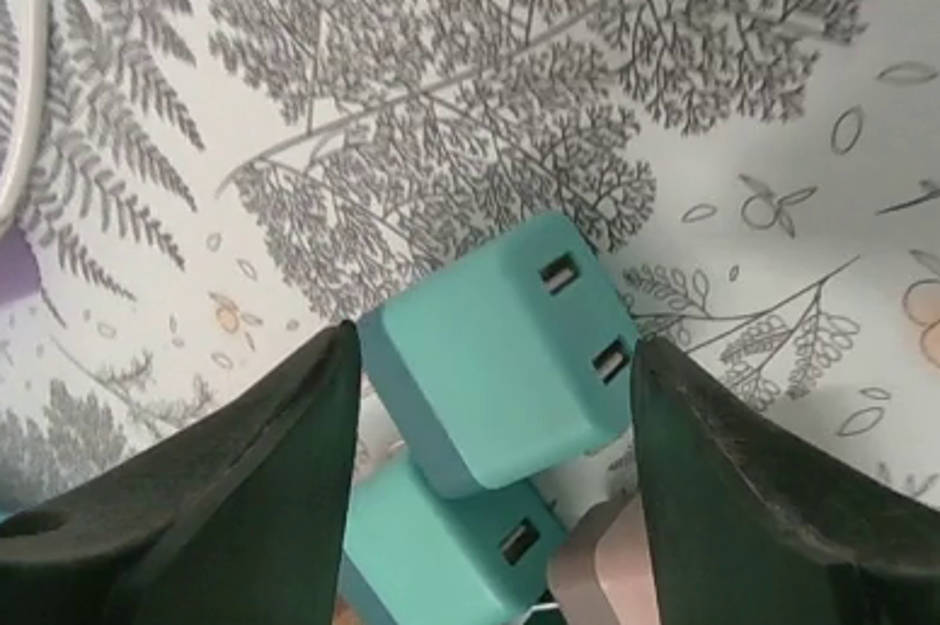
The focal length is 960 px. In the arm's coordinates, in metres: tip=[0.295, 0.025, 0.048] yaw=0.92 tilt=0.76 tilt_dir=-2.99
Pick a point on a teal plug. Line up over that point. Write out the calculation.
Teal plug: at (497, 362)
Where the gripper would land: (550, 316)
Error right in the image ~ -0.008 m
Error up in the image ~ -0.010 m
Image right, in the arm's axes = (cos(yaw), sin(yaw)) = (cos(0.92), sin(0.92)) = (0.606, 0.796)
Image up, in the arm's axes = (-sin(yaw), cos(yaw)) = (-0.796, 0.606)
Move = error right * image right + error up * image up = -0.008 * (0.606, 0.796) + (-0.010) * (-0.796, 0.606) = (0.003, -0.012) m
New position = tip + move = (0.295, 0.025) + (0.003, -0.012) = (0.298, 0.013) m
Distance to move = sqrt(0.003**2 + (-0.012)**2) = 0.012 m
Lined up before moving (within 0.02 m)? 0.012 < 0.02, so yes
